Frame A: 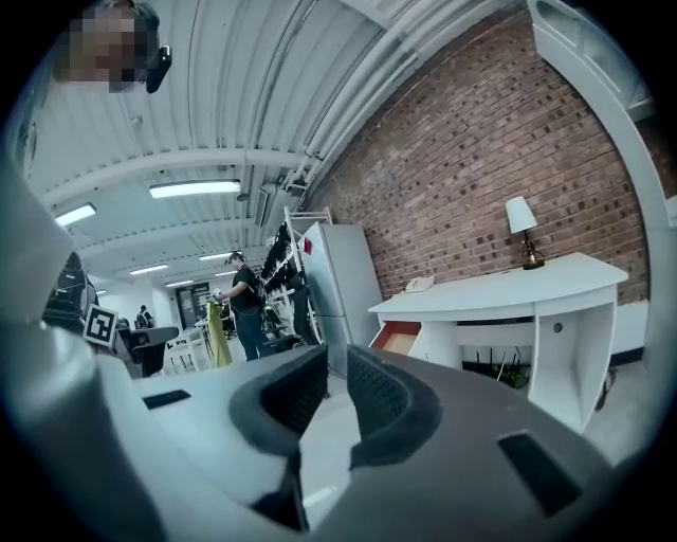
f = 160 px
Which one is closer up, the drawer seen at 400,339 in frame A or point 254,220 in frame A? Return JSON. {"answer": "drawer seen at 400,339 in frame A"}
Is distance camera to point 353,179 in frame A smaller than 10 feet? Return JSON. {"answer": true}
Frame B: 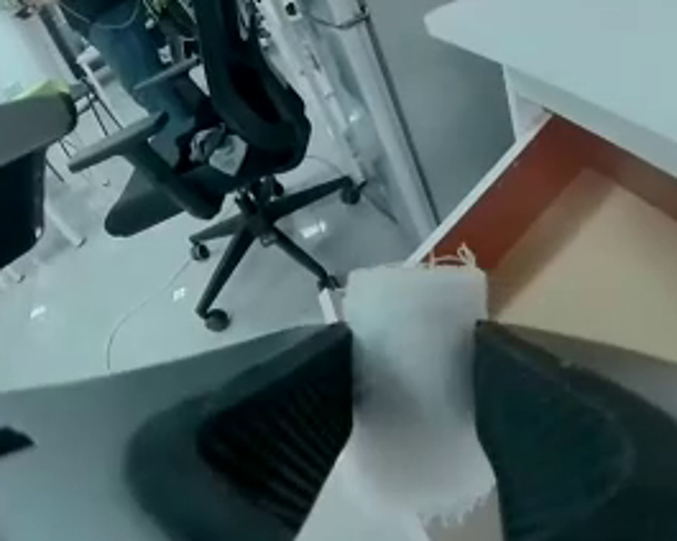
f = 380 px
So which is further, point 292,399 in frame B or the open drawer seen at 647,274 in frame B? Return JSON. {"answer": "open drawer seen at 647,274 in frame B"}
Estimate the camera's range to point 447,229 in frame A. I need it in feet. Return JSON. {"answer_ft": 3}
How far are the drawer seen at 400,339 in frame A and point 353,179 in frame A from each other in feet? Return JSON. {"answer_ft": 6}
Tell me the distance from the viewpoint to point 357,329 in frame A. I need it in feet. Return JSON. {"answer_ft": 4}
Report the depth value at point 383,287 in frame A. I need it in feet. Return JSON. {"answer_ft": 5}
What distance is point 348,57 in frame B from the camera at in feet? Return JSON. {"answer_ft": 2}
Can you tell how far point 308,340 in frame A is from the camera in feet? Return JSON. {"answer_ft": 4}
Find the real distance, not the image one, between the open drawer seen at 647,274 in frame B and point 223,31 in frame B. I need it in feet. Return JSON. {"answer_ft": 3}
